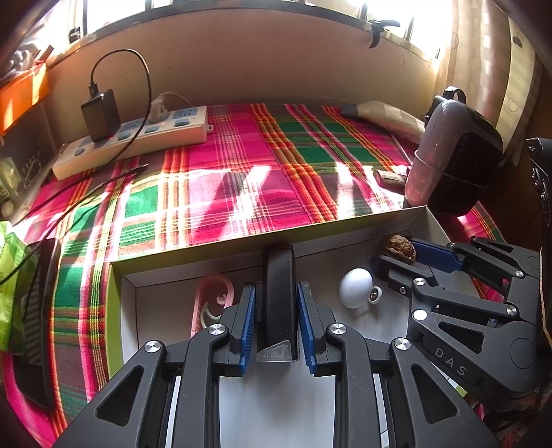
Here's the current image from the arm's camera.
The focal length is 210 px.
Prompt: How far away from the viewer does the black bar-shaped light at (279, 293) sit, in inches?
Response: Roughly 4.2 in from the viewpoint.

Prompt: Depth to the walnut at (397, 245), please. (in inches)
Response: I'd estimate 5.5 in.

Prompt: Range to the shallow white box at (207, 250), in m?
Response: Around 0.114 m.

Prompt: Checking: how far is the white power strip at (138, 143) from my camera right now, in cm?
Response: Depth: 20.6 cm.

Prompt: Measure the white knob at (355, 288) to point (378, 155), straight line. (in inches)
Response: About 9.2 in apart.

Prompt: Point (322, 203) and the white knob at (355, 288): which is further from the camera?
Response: Point (322, 203).

